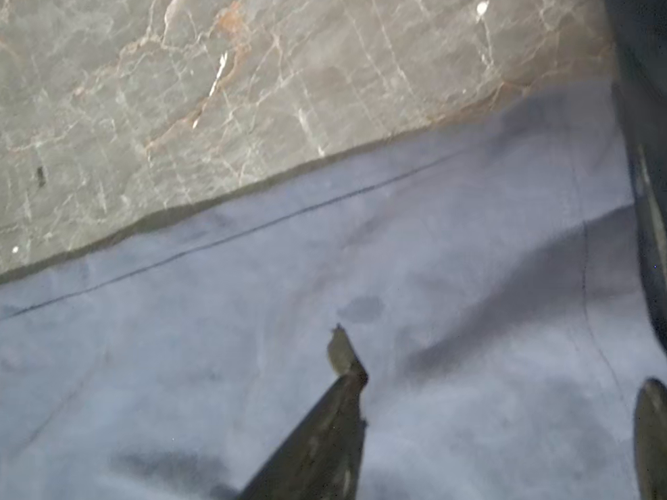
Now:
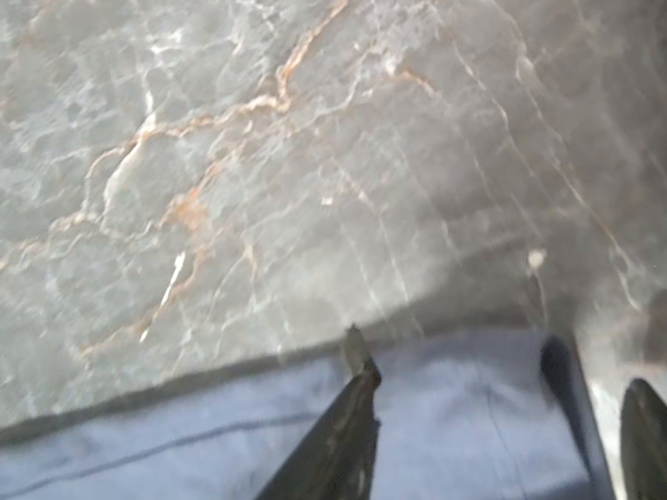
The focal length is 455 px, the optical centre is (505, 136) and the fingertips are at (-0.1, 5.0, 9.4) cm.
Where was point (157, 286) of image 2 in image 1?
[206, 82]
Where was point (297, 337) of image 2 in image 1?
[313, 100]
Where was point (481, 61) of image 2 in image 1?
out of view
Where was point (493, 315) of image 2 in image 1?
[454, 54]
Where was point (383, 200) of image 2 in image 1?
out of view
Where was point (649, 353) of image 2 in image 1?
[560, 60]
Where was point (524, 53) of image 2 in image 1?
out of view
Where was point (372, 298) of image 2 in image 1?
[368, 59]
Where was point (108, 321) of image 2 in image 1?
[166, 118]
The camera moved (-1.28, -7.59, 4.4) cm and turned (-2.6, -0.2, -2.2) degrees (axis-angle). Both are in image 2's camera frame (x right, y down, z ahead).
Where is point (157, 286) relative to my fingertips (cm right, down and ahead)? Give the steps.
Same point in image 1: (206, 82)
Lens distortion: small
Corrected for the turn = (206, 82) rotated by (2.6, 0.2, 2.2) degrees = (209, 50)
Disparity in y = 50 - 286 = -236 px
Pixels from centre = 50 - 136 = -86 px
Depth = (focal length * move down - pixels from centre * move ahead) / disparity = (455 * (-7.59) - (-86) * 4.4) / (-236) = (-3453.45 - (-378.4)) / (-236) = -3075.05 / (-236) = 13.0 cm
Right of the camera: about -9.9 cm
Down from the camera: about 4.0 cm
From the fingertips = (right, down, depth) - fingertips = (-9.9, 4.0, 13.0) - (-0.1, 5.0, 9.4) = (-9.8, -1.0, 3.6) cm
Is that point where the fingertips would close? no
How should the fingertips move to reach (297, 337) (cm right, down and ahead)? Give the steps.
Same point in image 1: (313, 100)
Lens distortion: small
Corrected for the turn = (313, 100) rotated by (2.6, 0.2, 2.2) degrees = (316, 72)
Disparity in y = 72 - 337 = -265 px
Pixels from centre = 72 - 136 = -64 px
Depth = (focal length * move down - pixels from centre * move ahead) / disparity = (455 * (-7.59) - (-64) * 4.4) / (-265) = (-3453.45 - (-281.6)) / (-265) = -3171.85 / (-265) = 12.0 cm
Right of the camera: about -5.5 cm
Down from the camera: about 5.0 cm
From the fingertips = (right, down, depth) - fingertips = (-5.5, 5.0, 12.0) - (-0.1, 5.0, 9.4) = (-5.4, 0.0, 2.6) cm
Is that point where the fingertips would close? no
